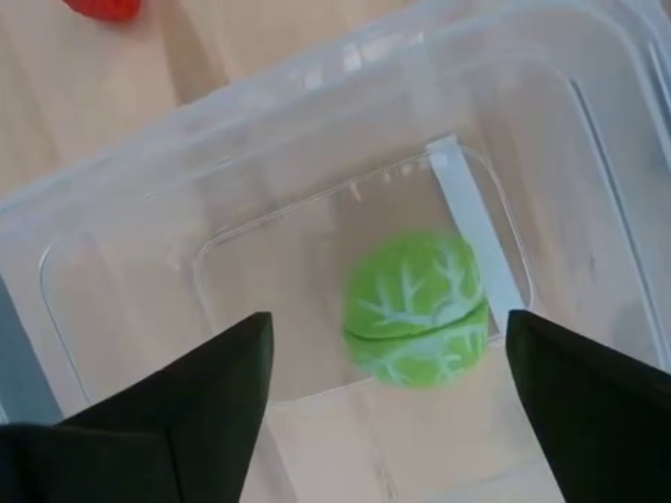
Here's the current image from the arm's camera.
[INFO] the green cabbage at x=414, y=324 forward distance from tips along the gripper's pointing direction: 31 millimetres
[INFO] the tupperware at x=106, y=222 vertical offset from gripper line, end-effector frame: 1 millimetre up
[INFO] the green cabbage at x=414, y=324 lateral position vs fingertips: 9 millimetres to the right
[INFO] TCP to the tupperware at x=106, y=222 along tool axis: 84 millimetres
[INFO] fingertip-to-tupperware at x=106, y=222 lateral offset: 113 millimetres to the left
